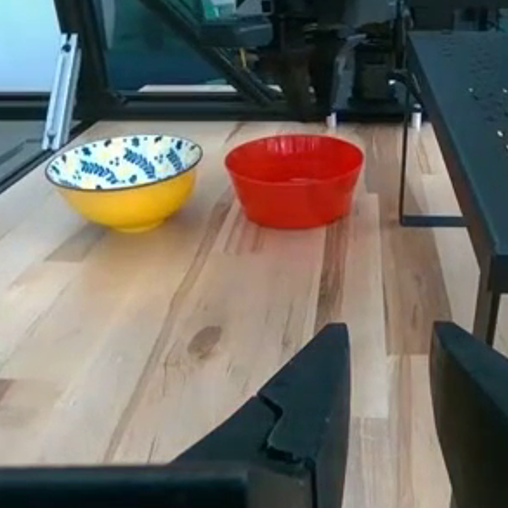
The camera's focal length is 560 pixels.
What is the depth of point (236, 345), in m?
0.343
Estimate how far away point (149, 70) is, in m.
0.803
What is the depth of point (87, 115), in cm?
74.8
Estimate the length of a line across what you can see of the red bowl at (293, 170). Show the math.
Real size: about 9.9 cm
Edges: (233, 181), (356, 181)
Size in the image = 356 - 233 = 123 px
